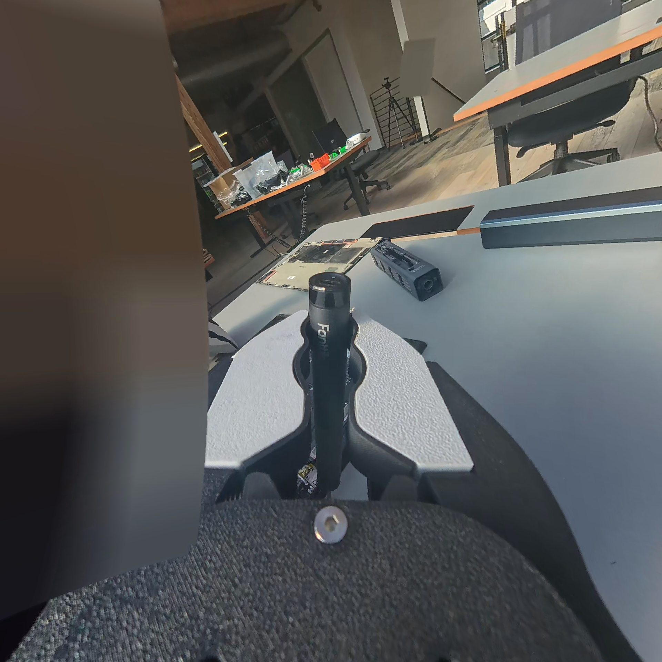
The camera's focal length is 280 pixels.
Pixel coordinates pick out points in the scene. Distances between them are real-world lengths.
Pixel (351, 255) and pixel (313, 220): distance?
Answer:
409 cm
how far pixel (263, 197) from pixel (303, 373)
Answer:
320 cm
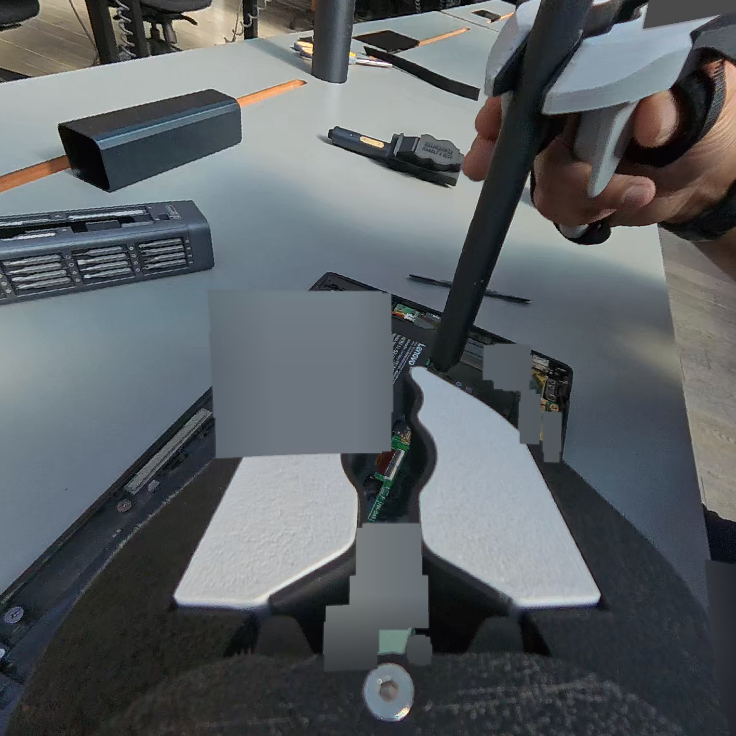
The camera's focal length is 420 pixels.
Pixel (155, 52) and pixel (651, 621): distance?
Answer:
334 cm
how far pixel (260, 193) from pixel (60, 2)
Answer:
450 cm
